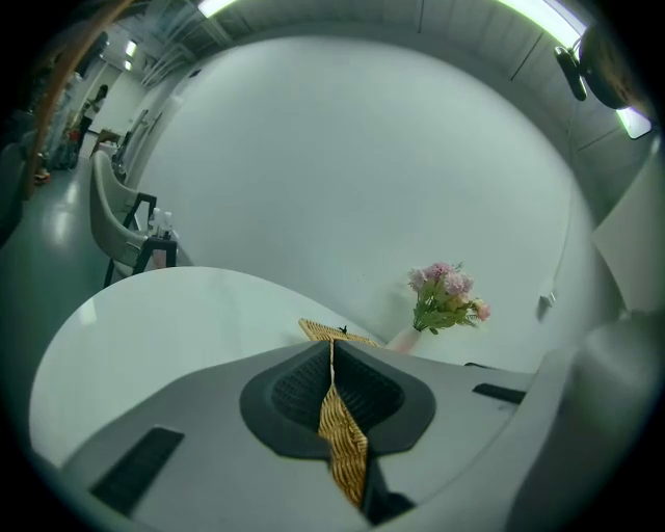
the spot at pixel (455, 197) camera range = 44.3 cm.
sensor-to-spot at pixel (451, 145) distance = 42.8 cm.
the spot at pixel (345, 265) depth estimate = 52.8 cm.
